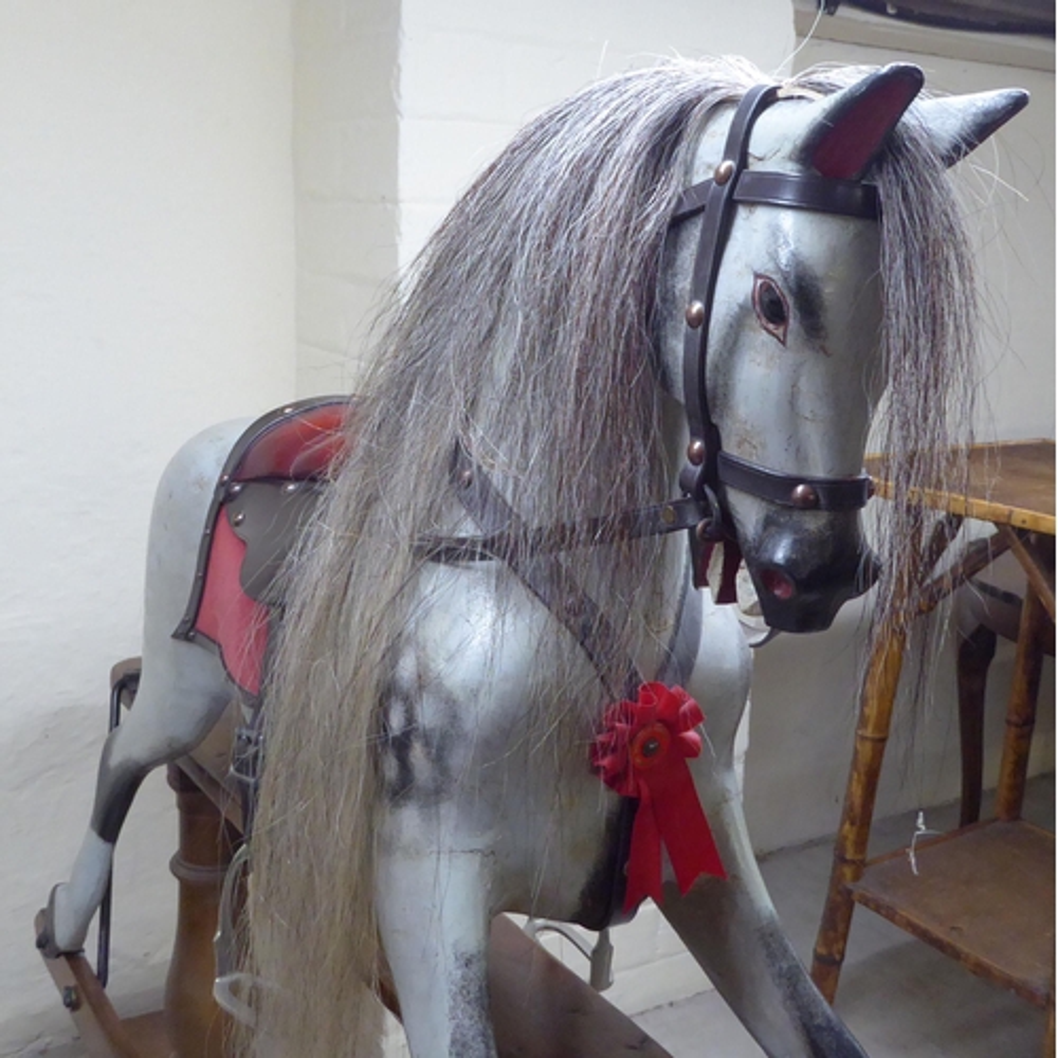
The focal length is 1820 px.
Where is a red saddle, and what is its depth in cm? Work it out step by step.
Pixel: (259, 530)
Edges: (216, 652), (305, 400)
Span in pixels = sqrt((305 - 216)^2 + (652 - 400)^2) = 267 px
Real span ≈ 20.9 cm
Depth = focal length * real span / span in pixels = 1820 * 20.9 / 267 = 142.5 cm
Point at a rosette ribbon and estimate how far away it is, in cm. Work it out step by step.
Pixel: (659, 788)
Edges: (644, 684), (680, 891)
Span in pixels = sqrt((680 - 644)^2 + (891 - 684)^2) = 210 px
Real span ≈ 13.6 cm
Depth = focal length * real span / span in pixels = 1820 * 13.6 / 210 = 117.9 cm
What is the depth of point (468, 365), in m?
1.170
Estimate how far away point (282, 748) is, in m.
1.239
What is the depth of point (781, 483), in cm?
108.5
